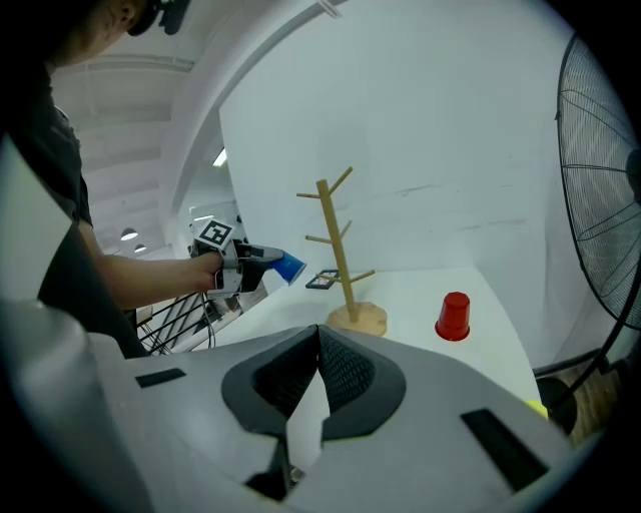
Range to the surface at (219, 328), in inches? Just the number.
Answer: 67.8
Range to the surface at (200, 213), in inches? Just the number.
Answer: 144.9
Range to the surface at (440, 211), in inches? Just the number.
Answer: 16.2
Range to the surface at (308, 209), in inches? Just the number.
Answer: 26.8
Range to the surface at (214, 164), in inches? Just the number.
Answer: 113.6
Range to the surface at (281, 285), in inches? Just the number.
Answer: 38.5
